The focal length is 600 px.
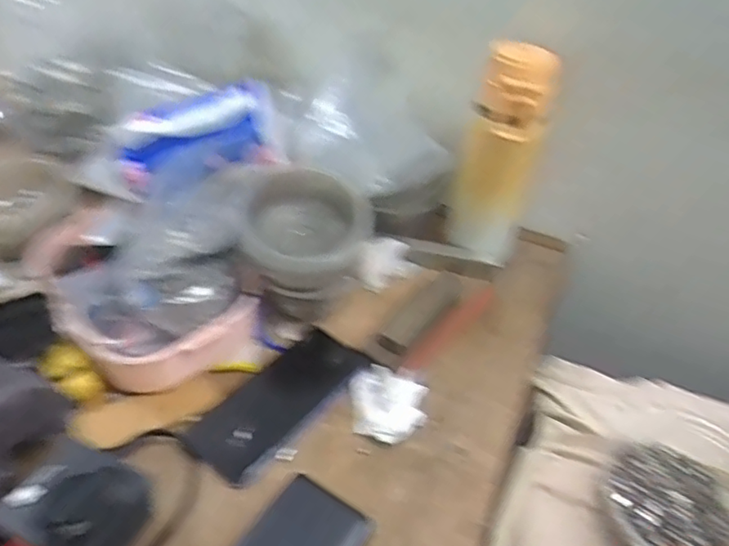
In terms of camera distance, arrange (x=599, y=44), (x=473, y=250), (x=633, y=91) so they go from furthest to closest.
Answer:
(x=473, y=250) > (x=633, y=91) > (x=599, y=44)

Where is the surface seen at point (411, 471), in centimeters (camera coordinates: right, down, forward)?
(3.8, 16.2, 49.0)

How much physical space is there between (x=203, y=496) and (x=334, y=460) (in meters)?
0.106

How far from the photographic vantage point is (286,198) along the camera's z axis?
0.586 metres

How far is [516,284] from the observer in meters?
0.675

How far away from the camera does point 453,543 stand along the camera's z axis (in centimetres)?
45.1

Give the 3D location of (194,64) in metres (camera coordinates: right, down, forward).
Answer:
(-0.233, -0.284, 0.822)

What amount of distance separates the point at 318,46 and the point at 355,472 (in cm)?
46.7

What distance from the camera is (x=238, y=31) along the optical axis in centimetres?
73.7

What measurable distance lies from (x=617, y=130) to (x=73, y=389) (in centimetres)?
52.9

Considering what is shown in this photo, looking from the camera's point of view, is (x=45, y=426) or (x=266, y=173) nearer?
(x=45, y=426)

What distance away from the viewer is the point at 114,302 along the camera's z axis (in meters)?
0.538

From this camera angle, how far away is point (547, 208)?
0.692 metres

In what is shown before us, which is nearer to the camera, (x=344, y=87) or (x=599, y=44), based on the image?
(x=599, y=44)

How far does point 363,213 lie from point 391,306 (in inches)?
4.11

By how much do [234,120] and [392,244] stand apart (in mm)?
211

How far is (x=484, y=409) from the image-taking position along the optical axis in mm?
543

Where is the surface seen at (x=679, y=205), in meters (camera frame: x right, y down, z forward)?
(0.335, -0.072, 0.639)

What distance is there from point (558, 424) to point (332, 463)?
0.746 ft

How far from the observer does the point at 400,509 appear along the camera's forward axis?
0.467m

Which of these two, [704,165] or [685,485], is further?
[704,165]

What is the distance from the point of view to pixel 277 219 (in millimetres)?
593

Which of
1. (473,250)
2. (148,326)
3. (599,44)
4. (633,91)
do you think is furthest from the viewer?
(473,250)
